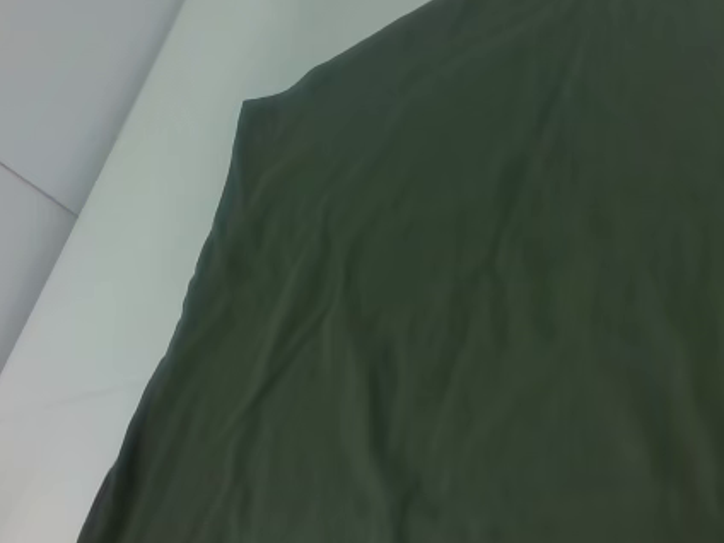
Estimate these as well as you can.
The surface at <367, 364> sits 52.0 cm from the camera.
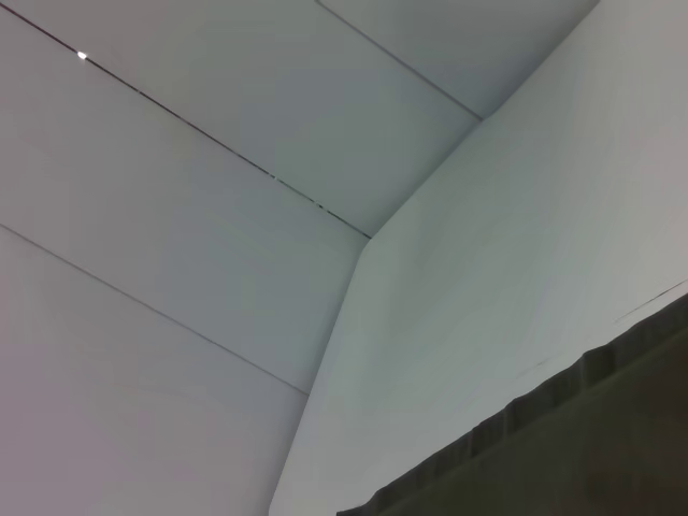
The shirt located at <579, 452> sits 42.7 cm from the camera.
